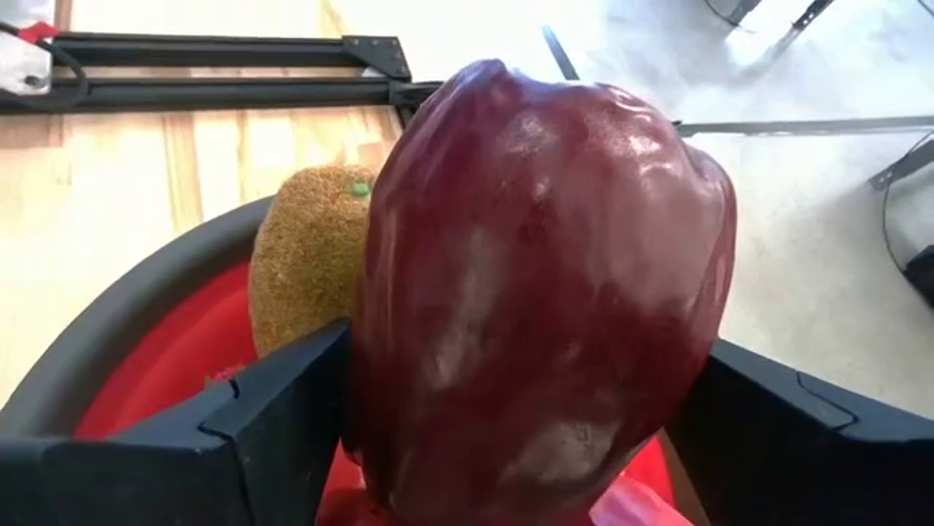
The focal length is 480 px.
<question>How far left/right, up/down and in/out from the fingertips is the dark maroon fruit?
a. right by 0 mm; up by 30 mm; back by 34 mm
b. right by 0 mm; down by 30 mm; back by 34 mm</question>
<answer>a.</answer>
